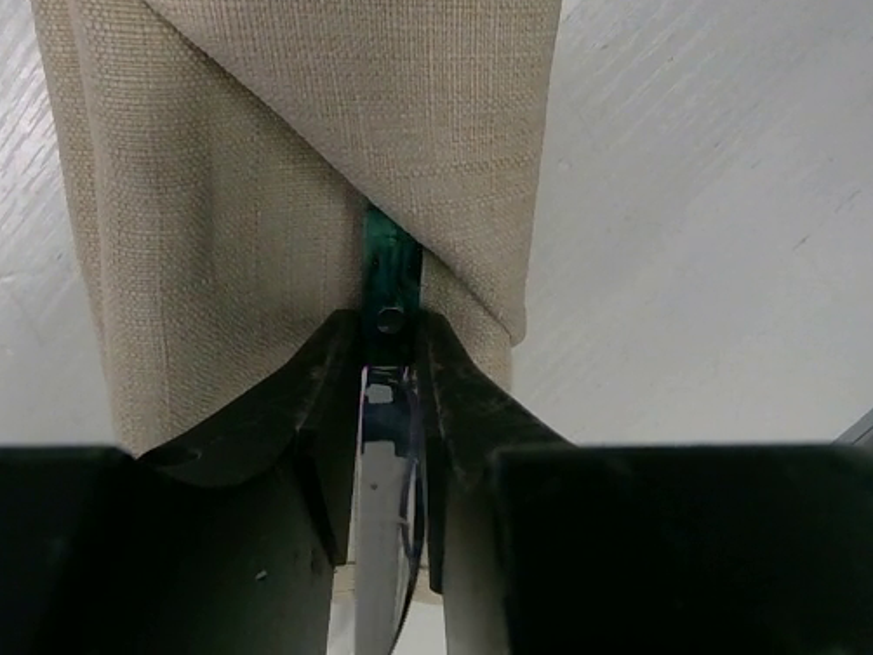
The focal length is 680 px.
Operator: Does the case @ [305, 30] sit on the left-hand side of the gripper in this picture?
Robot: Yes.
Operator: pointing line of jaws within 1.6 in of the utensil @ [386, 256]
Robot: Yes.
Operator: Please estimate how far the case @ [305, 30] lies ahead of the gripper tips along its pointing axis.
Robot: 0.3 in.
